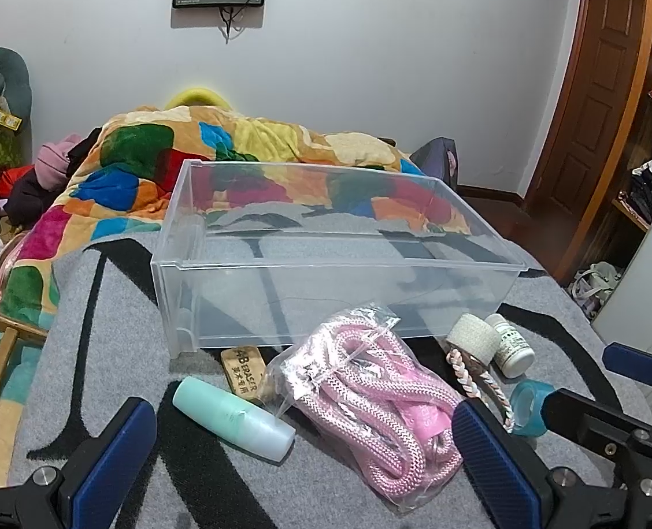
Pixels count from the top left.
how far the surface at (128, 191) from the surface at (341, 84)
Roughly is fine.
136 cm
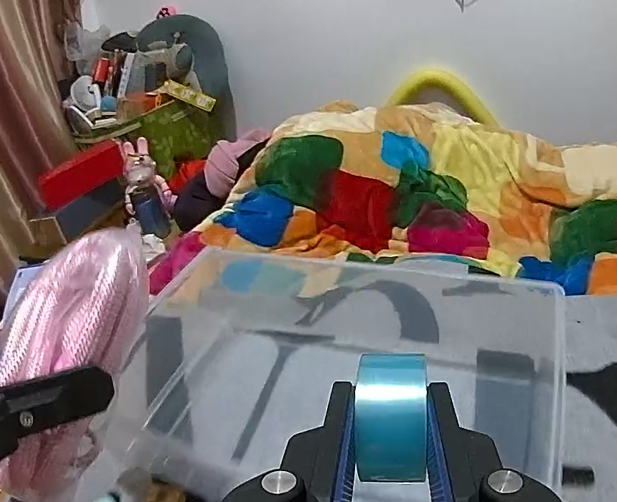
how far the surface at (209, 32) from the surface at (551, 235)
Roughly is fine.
159 cm
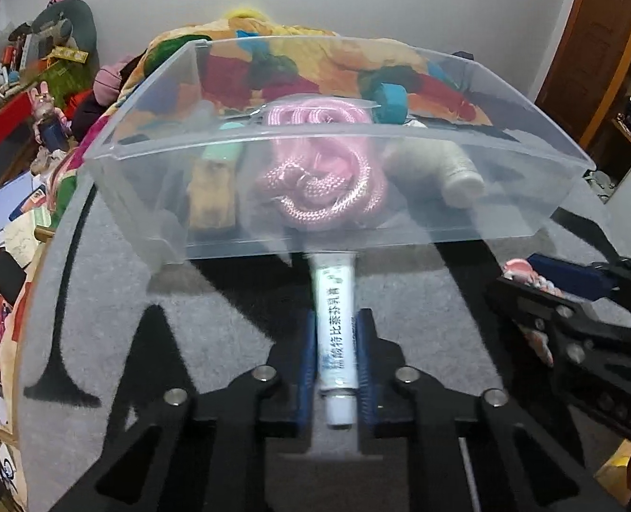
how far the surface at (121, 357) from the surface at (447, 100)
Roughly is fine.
31 cm
